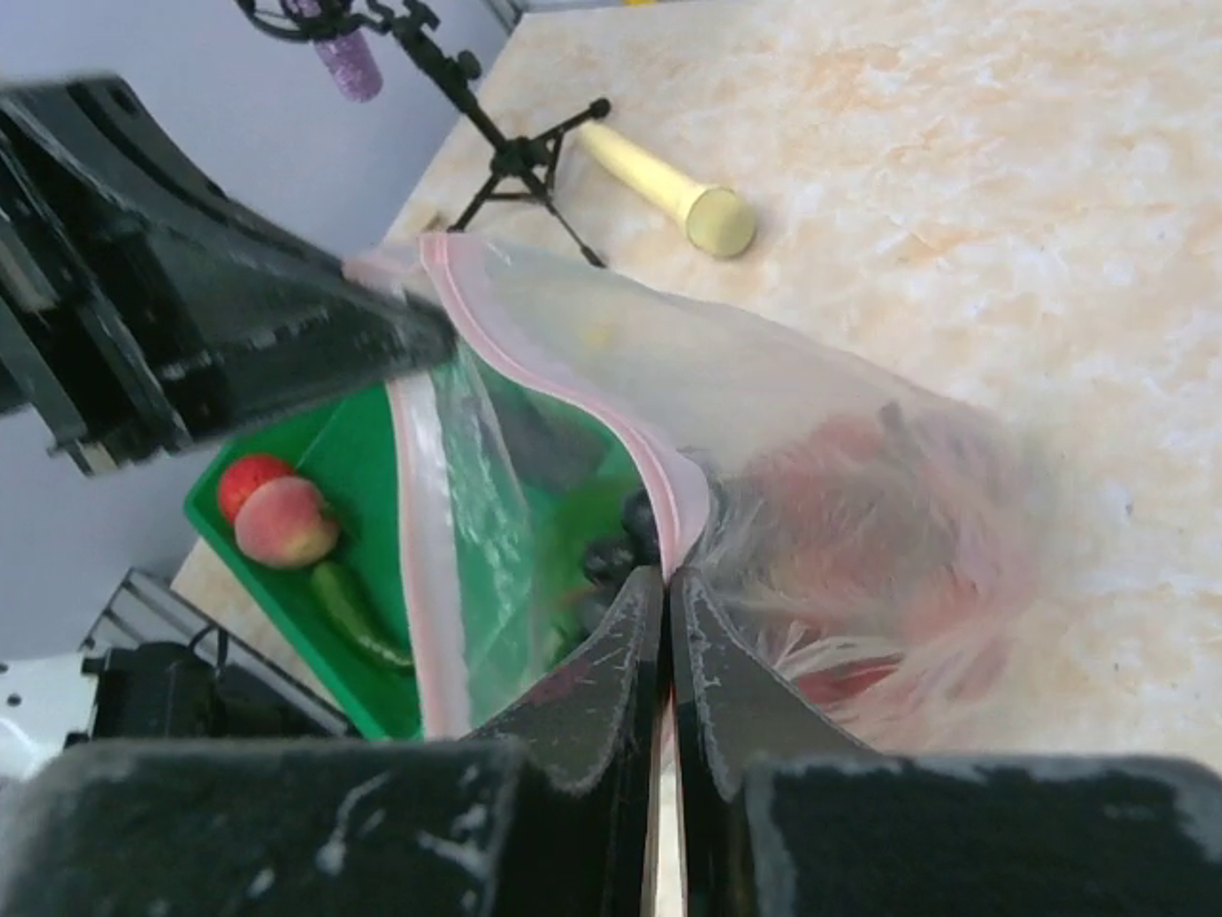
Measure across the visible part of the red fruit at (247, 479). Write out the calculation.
True size ≈ 5.7 cm
Edge pixels: (218, 505), (275, 457)
Size in pixels = sqrt((275 - 218)^2 + (505 - 457)^2) = 75 px
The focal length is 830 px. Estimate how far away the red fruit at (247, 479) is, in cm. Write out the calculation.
Depth = focal length * true size / size in pixels = 830 * 5.7 / 75 = 63.1 cm
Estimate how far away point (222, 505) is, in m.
0.663
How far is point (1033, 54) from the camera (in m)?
0.583
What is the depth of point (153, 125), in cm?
23.5
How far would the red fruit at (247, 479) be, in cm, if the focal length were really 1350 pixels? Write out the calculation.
Depth = focal length * true size / size in pixels = 1350 * 5.7 / 75 = 102.6 cm
